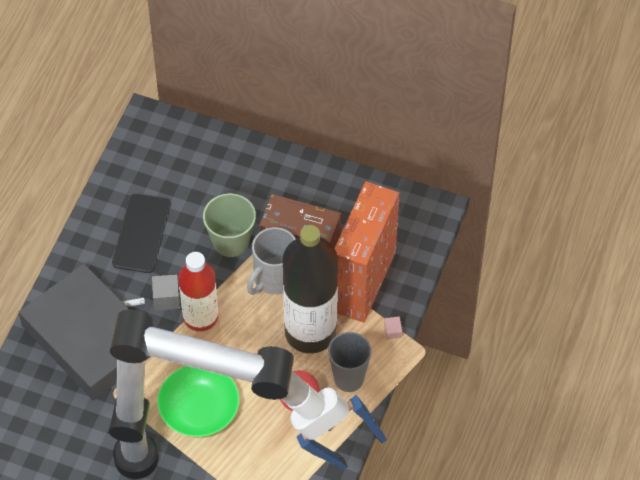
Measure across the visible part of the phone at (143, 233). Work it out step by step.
True span: about 7.2 cm
Endpoints: (121, 228), (161, 238)
Span in pixels = sqrt((161 - 121)^2 + (238 - 228)^2) = 41 px
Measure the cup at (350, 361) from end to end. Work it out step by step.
True span: about 10.2 cm
Endpoints: (350, 332), (350, 391)
Span in pixels = 391 - 332 = 59 px
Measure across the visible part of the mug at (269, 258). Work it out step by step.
True span: about 11.0 cm
Endpoints: (262, 290), (276, 228)
Span in pixels = sqrt((276 - 262)^2 + (290 - 228)^2) = 64 px
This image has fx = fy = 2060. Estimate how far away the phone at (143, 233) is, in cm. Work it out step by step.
Depth = focal length * true span / span in pixels = 2060 * 7.2 / 41 = 361.8 cm
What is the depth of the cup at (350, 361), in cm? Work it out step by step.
Depth = focal length * true span / span in pixels = 2060 * 10.2 / 59 = 356.1 cm
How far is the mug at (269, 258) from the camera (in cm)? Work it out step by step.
Depth = focal length * true span / span in pixels = 2060 * 11.0 / 64 = 354.1 cm
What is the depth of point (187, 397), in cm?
340.1
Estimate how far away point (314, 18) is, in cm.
353.8
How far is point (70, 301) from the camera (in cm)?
344.3
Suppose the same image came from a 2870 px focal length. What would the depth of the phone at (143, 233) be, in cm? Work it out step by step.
Depth = focal length * true span / span in pixels = 2870 * 7.2 / 41 = 504.0 cm
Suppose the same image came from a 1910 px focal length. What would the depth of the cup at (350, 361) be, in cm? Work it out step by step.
Depth = focal length * true span / span in pixels = 1910 * 10.2 / 59 = 330.2 cm
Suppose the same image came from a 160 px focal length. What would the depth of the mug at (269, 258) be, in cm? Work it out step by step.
Depth = focal length * true span / span in pixels = 160 * 11.0 / 64 = 27.5 cm
